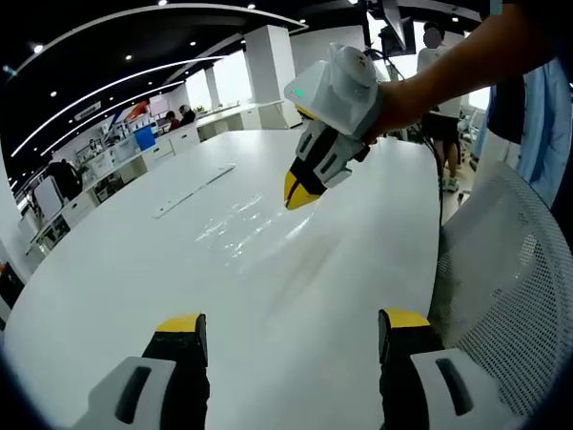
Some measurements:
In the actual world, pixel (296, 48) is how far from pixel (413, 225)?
5.185 metres
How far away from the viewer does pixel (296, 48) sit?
3.585 metres
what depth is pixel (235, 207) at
0.422 metres
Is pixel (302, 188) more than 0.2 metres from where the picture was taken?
yes
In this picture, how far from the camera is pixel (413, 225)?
0.296 metres
